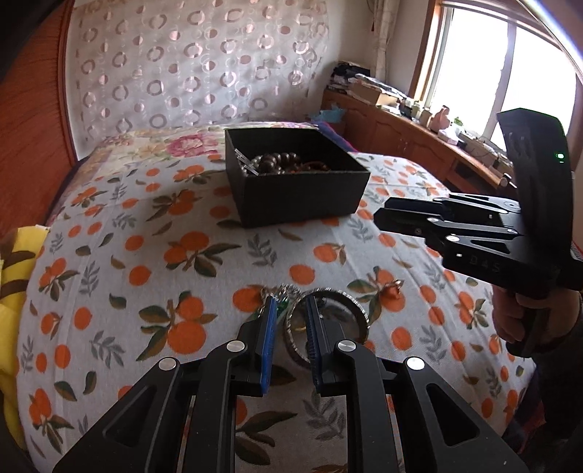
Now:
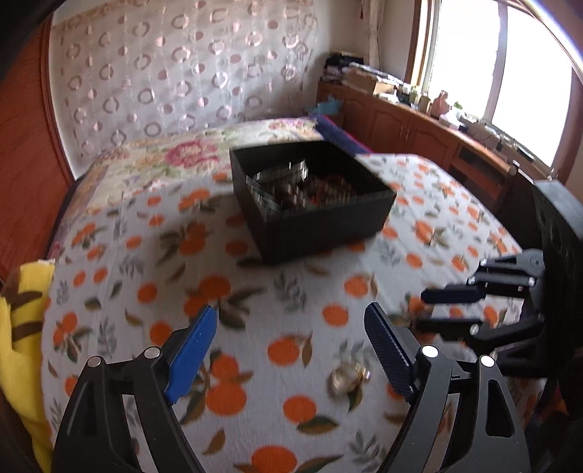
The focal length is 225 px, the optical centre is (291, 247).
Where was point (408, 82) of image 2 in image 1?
[412, 96]
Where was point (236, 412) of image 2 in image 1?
[193, 350]
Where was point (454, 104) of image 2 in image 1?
[455, 120]
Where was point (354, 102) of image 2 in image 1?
[357, 112]
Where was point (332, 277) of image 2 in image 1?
[303, 243]
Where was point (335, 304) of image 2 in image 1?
[303, 265]
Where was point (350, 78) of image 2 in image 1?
[355, 88]
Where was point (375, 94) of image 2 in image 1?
[378, 105]
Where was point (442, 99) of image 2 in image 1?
[443, 114]
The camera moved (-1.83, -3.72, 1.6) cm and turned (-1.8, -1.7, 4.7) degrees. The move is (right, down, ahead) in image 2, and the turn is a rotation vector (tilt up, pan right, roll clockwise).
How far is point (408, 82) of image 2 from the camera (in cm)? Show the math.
In image 1: (412, 96)
Lens distortion: too large to triangulate
Depth by eye ≈ 132.7 cm
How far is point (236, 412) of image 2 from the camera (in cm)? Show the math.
In image 1: (193, 350)
Lens distortion: too large to triangulate
Depth by eye ≈ 11.1 cm
